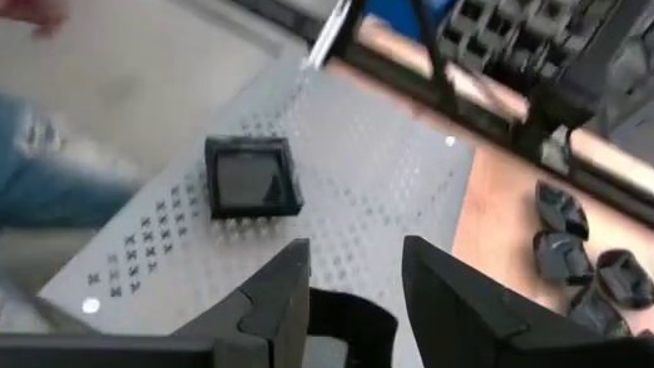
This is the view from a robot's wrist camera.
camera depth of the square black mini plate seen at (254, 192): 28.9 centimeters
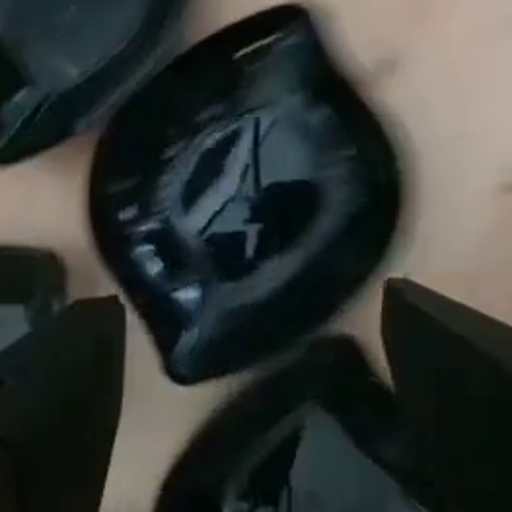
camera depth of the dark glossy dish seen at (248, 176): 17.1 centimeters
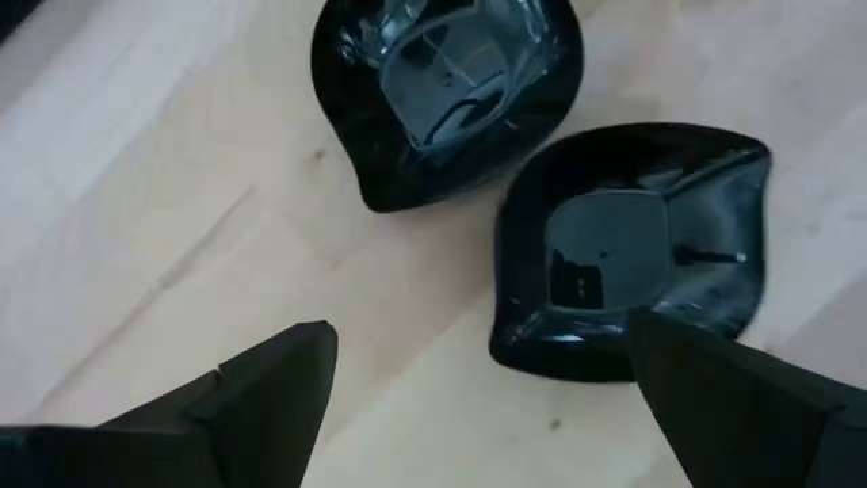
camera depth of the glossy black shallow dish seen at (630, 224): 14.1 centimeters
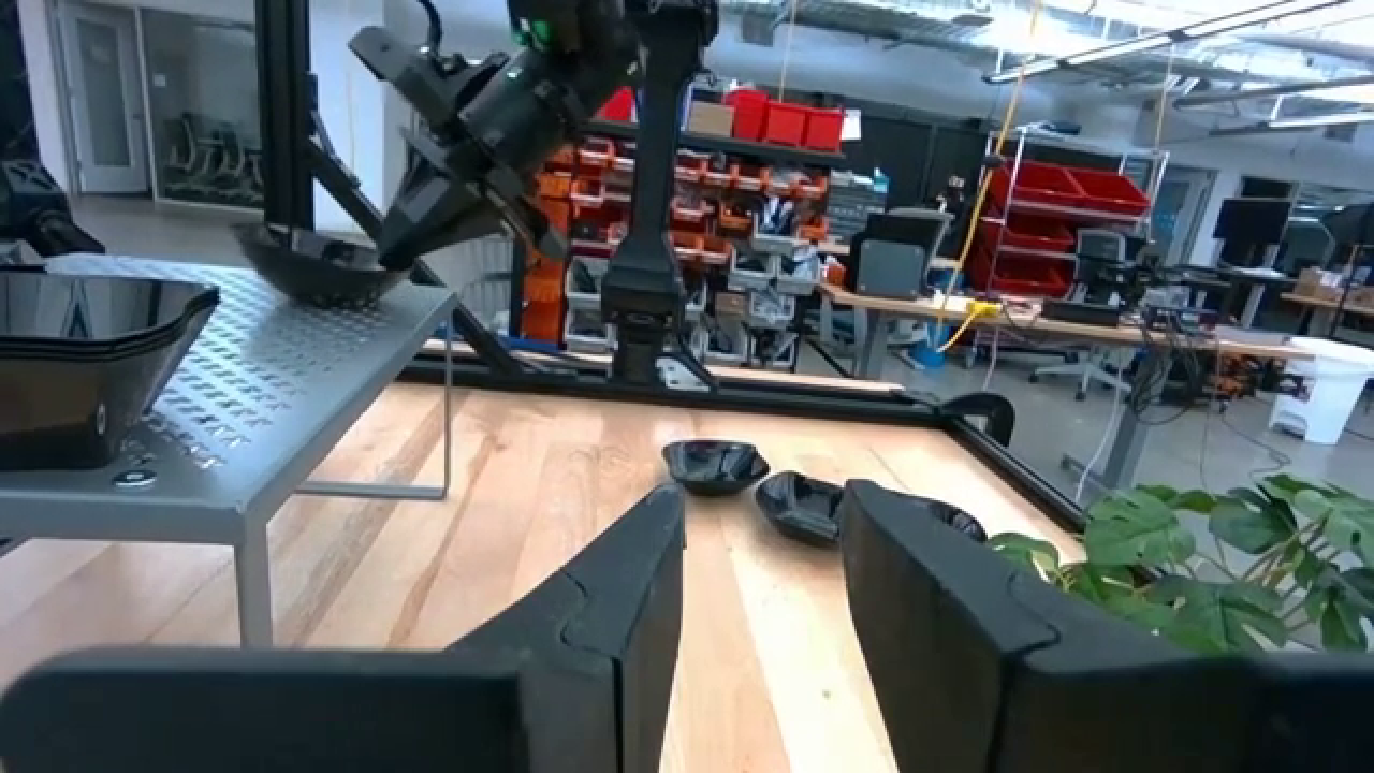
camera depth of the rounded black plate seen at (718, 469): 57.4 centimeters
